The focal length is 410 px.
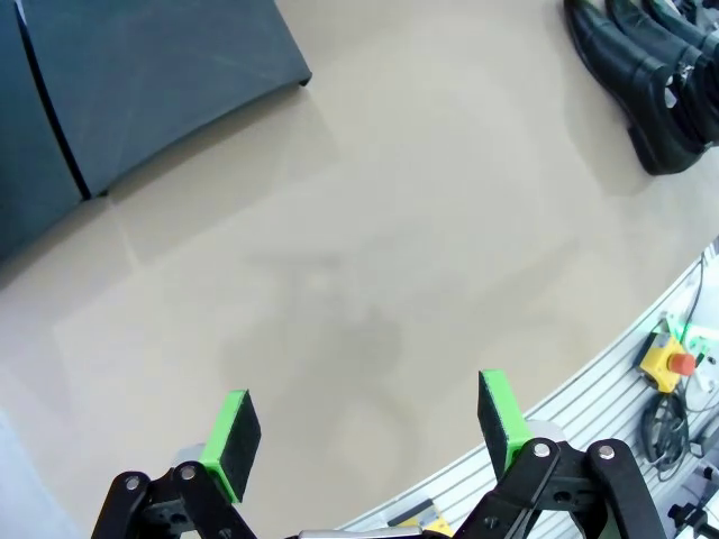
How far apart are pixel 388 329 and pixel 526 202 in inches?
7.84

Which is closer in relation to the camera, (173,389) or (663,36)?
(173,389)

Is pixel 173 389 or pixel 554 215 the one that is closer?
pixel 173 389

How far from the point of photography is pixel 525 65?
411mm

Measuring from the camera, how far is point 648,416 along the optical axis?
0.567m

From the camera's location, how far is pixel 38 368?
0.322 metres

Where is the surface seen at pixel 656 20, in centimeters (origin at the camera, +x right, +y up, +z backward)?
(47.6, 41.0, -43.2)

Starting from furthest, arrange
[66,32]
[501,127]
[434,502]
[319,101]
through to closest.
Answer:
[434,502], [501,127], [319,101], [66,32]

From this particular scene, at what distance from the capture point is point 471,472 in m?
0.535

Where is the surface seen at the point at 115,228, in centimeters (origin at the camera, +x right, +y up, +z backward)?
(-23.6, 4.5, -34.0)

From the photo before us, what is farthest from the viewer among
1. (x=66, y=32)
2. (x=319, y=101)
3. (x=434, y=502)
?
(x=434, y=502)

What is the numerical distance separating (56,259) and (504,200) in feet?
1.525

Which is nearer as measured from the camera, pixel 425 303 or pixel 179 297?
pixel 179 297

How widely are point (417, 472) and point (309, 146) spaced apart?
1.118ft

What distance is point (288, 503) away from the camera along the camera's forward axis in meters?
0.361

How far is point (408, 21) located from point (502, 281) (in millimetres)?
301

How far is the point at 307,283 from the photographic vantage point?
0.369m

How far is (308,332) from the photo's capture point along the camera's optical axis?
0.369 meters

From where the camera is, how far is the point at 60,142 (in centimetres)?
26.8

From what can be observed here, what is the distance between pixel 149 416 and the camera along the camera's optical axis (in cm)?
34.2

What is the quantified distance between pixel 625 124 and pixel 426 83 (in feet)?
0.935

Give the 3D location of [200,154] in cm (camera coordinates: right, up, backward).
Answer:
(-15.2, 11.5, -35.5)

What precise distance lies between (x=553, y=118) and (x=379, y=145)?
0.710 ft
